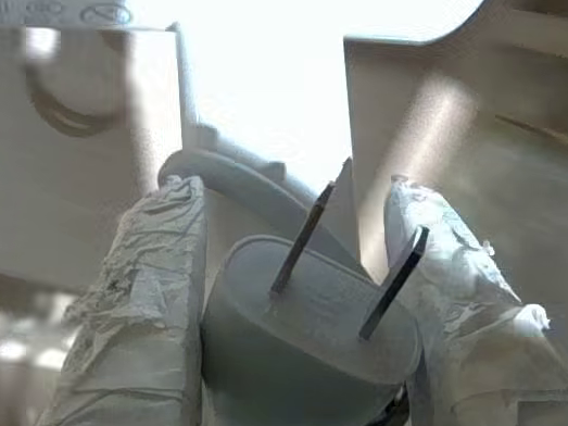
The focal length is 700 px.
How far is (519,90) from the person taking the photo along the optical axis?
1.262 feet

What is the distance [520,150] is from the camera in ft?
1.254

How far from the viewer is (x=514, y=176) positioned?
0.382m

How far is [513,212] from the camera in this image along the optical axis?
0.376 m

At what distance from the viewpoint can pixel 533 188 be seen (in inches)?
14.52

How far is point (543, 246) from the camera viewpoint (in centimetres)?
35.5

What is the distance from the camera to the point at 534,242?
0.359 meters

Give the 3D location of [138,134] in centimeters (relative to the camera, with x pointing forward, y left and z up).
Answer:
(35.9, 7.6, 4.1)

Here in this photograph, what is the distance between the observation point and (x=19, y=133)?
331mm

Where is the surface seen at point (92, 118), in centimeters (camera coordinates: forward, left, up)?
(34.5, 9.7, 4.7)

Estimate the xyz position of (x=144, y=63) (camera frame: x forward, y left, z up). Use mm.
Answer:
(348, 71, 75)

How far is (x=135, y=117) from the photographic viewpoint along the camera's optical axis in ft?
1.165
